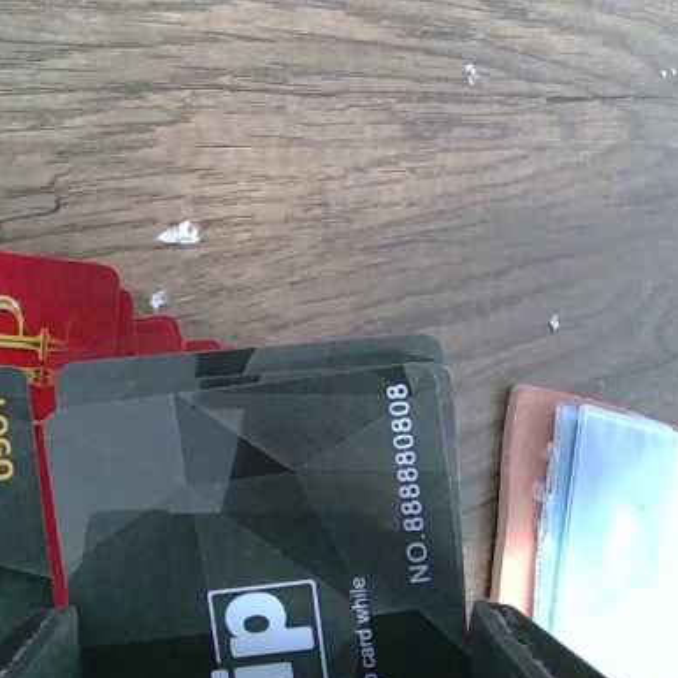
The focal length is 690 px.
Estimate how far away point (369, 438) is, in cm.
9.2
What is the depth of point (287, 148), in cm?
17.4
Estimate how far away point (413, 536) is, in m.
0.093
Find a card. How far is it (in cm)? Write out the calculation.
Position in the image: (262, 562)
Opposite edges: (83, 632), (460, 581)
Apparent span = √((460 − 83)² + (632 − 581)²) = 380 px
Real span ≈ 5.2 cm
Depth = focal length × real span / apparent span = 690 × 5.2 / 380 = 9.4 cm
